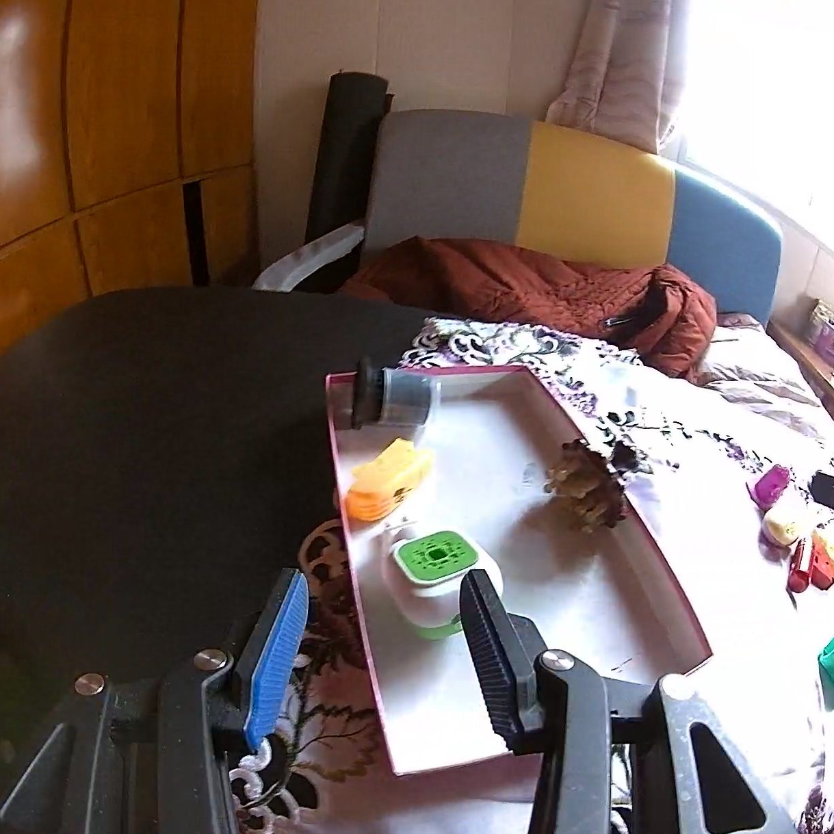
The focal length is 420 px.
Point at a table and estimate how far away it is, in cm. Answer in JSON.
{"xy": [132, 427], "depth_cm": 33.9}
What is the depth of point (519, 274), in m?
0.733
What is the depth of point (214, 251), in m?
1.083
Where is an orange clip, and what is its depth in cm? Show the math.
Location: (390, 483)
Opposite edges: (369, 461), (403, 501)
Apparent span = √((403 - 369)² + (501 - 461)²) = 52 px
True span ≈ 3.5 cm
Depth = focal length × true span / apparent span = 420 × 3.5 / 52 = 28.3 cm
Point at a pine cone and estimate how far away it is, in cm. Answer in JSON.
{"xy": [587, 483], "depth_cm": 23.9}
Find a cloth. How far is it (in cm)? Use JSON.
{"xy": [700, 434], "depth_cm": 37.6}
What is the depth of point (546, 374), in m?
0.423
